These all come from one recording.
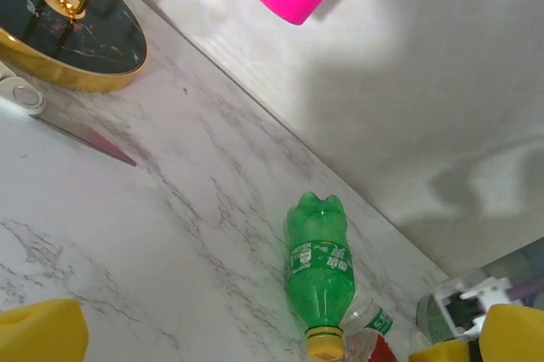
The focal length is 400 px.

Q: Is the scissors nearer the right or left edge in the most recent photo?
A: left
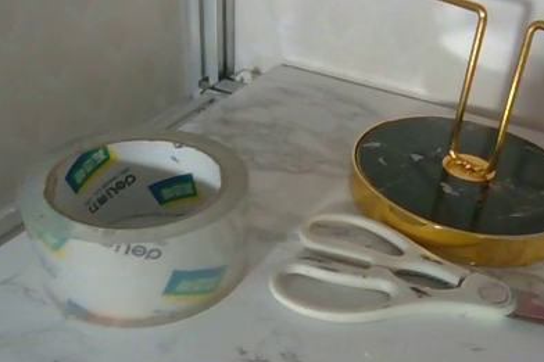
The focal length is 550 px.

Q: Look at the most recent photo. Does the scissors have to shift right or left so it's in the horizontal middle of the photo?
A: left
